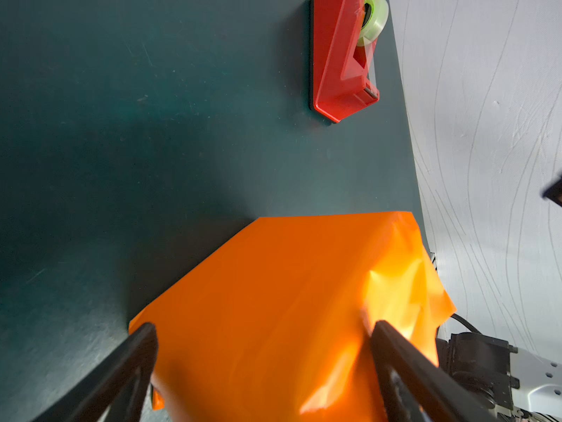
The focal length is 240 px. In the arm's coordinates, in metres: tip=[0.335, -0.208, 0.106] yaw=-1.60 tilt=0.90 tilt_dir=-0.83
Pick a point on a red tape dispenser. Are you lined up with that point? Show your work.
Red tape dispenser: at (349, 22)
Going straight down, the gripper lands at: (263, 339)
Gap right in the image: about 0.172 m
Gap up in the image: about 0.265 m
Image right, in the arm's axes = (cos(yaw), sin(yaw)) = (cos(-1.60), sin(-1.60)) = (-0.029, -1.000)
Image up, in the arm's axes = (-sin(yaw), cos(yaw)) = (1.000, -0.029)
Move = gap right * image right + gap up * image up = 0.172 * (-0.029, -1.000) + 0.265 * (1.000, -0.029) = (0.260, -0.180) m
Target = tip + move = (0.335, -0.208) + (0.260, -0.180) = (0.595, -0.388) m
Distance to move = sqrt(0.260^2 + (-0.180)^2) = 0.316 m
Lined up (within 0.02 m)? 0.316 >= 0.02, so no
